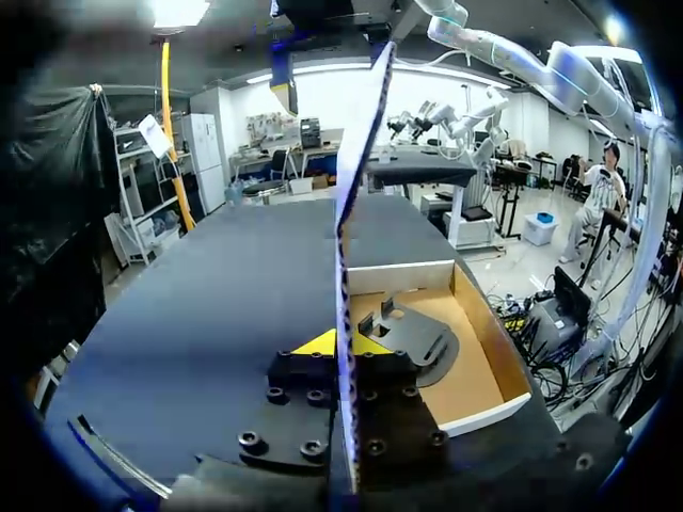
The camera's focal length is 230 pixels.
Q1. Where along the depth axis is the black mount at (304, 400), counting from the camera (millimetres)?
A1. 63 millimetres.

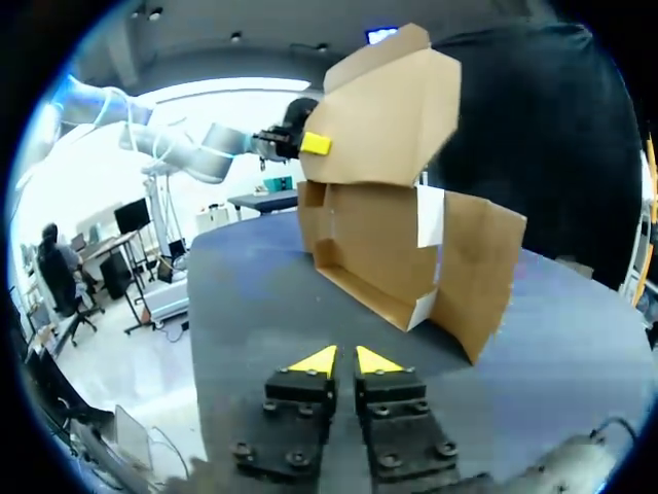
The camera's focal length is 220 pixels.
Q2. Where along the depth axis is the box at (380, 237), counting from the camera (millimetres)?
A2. 252 millimetres.

